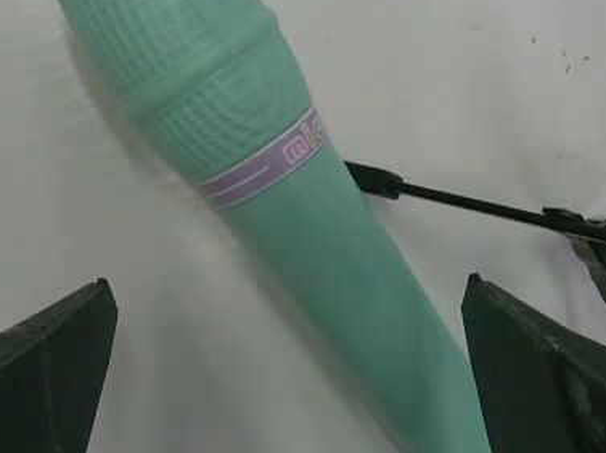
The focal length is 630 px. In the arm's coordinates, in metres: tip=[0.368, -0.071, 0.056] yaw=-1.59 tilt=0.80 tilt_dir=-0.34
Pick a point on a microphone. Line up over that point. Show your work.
Microphone: pixel (192, 53)
Spot straight below the gripper: (247, 262)
Error right in the image ≈ -0.020 m
Error up in the image ≈ 0.056 m
Image right, in the arm's axes = (cos(yaw), sin(yaw)) = (cos(-1.59), sin(-1.59)) = (-0.019, -1.000)
Image up, in the arm's axes = (-sin(yaw), cos(yaw)) = (1.000, -0.019)
Move = error right × image right + error up × image up = -0.020 × (-0.019, -1.000) + 0.056 × (1.000, -0.019) = (0.056, 0.019) m
Target = tip + move = (0.368, -0.071) + (0.056, 0.019) = (0.424, -0.052) m
Distance to move = √(0.056² + 0.019²) = 0.059 m
Already lined up (within 0.02 m)? 0.059 ≥ 0.02, so no
